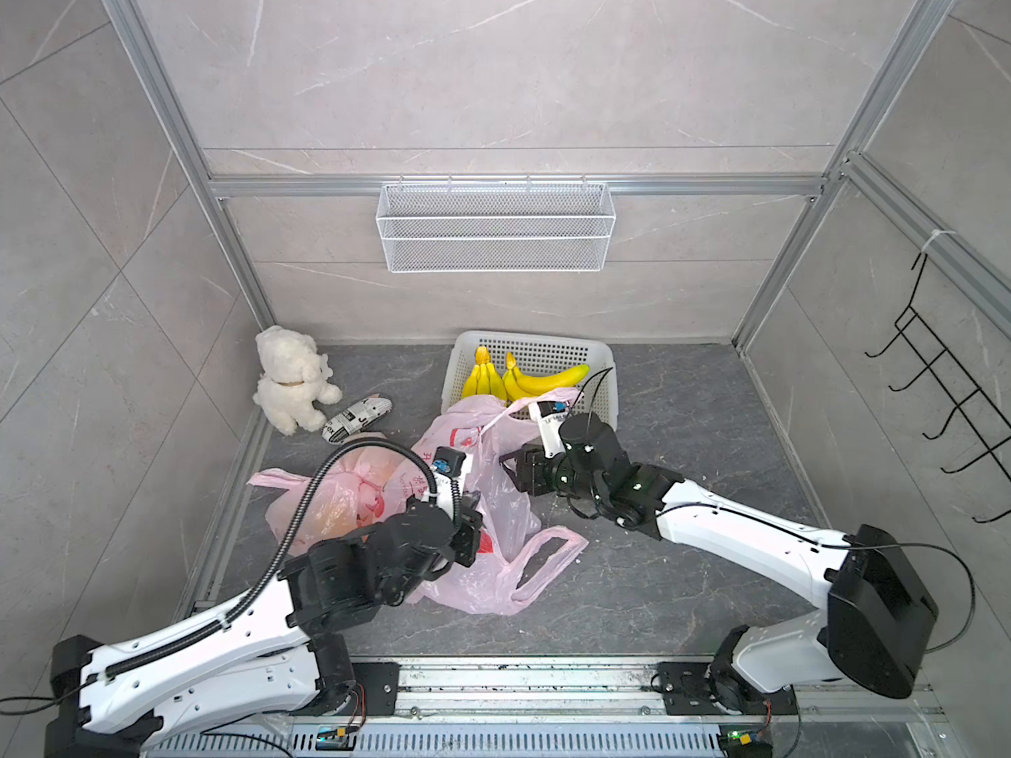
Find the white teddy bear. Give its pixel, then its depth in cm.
(293, 390), 99.4 cm
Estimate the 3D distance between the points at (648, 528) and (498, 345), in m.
0.613
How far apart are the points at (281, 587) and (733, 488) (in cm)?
86.2
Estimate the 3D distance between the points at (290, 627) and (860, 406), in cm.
100.3
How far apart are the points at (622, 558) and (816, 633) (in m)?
0.396
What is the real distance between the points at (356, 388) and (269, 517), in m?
0.383
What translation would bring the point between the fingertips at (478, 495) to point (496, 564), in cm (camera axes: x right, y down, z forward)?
2.6, 11.0, 3.1
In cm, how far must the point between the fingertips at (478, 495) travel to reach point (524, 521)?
13.0
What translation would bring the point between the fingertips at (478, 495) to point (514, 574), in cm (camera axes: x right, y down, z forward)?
5.3, 12.1, 2.0
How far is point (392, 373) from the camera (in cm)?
117.2
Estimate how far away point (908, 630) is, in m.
0.440
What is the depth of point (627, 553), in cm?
89.3
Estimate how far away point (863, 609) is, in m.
0.409
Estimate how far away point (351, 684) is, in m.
0.657
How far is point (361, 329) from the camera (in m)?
1.257
